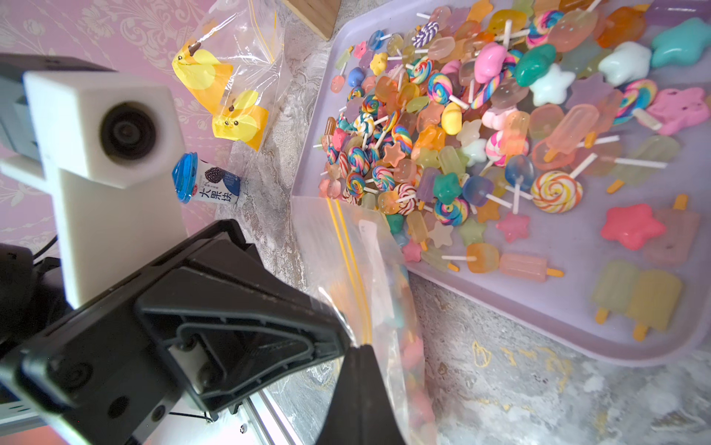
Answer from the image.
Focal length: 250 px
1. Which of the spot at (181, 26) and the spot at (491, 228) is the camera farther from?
the spot at (181, 26)
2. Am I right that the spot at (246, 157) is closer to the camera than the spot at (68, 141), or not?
nope
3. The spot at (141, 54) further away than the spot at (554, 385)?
yep
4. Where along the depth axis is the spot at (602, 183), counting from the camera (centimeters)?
15.4 cm
